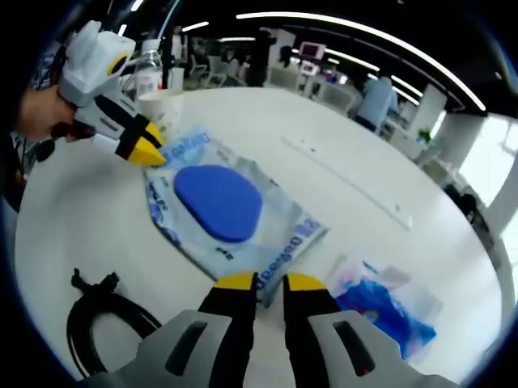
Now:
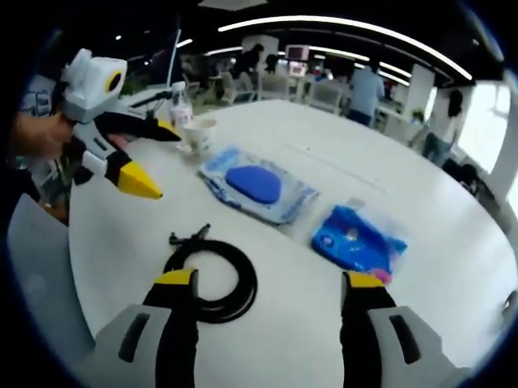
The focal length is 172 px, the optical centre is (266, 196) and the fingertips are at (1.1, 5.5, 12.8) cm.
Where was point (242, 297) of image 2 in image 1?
out of view
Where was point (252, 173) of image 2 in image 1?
[217, 180]
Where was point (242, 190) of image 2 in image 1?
[192, 210]
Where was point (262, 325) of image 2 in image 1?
out of view
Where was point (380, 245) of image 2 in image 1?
[403, 331]
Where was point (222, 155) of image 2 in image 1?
[181, 144]
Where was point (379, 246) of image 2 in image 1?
[400, 333]
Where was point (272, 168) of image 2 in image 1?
[252, 174]
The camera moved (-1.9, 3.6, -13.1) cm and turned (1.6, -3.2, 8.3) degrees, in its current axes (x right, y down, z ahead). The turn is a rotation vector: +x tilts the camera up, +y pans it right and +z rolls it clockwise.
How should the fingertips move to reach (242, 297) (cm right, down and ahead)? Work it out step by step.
In image 1: out of view, so can't triangulate
Estimated depth: about 15.8 cm
Right of the camera: about -2.5 cm
Down from the camera: about 10.7 cm
Offset = (right, down, depth) - fingertips = (-2.5, 10.7, 15.8) - (1.1, 5.5, 12.8) = (-3.6, 5.2, 3.0) cm
Between the fingers? no
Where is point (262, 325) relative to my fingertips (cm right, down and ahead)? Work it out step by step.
In image 1: out of view, so can't triangulate
Estimated depth: about 14.2 cm
Right of the camera: about -0.4 cm
Down from the camera: about 13.5 cm
Offset = (right, down, depth) - fingertips = (-0.4, 13.5, 14.2) - (1.1, 5.5, 12.8) = (-1.5, 8.0, 1.4) cm
Between the fingers? no
